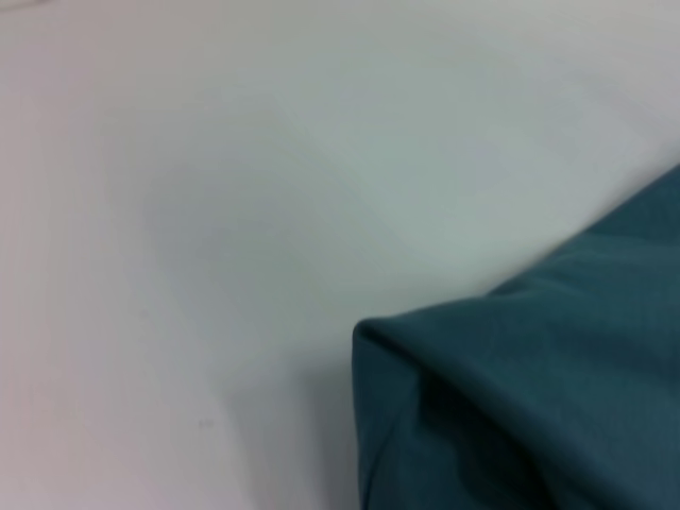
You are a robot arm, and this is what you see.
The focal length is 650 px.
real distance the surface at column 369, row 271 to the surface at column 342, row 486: 0.089 metres
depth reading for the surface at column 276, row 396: 0.223 metres
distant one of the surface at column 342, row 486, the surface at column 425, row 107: the surface at column 425, row 107
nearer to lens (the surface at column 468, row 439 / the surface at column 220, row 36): the surface at column 468, row 439
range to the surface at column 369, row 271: 0.265 metres
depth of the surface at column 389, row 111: 0.333 metres
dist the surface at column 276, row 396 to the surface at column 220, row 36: 0.206 metres
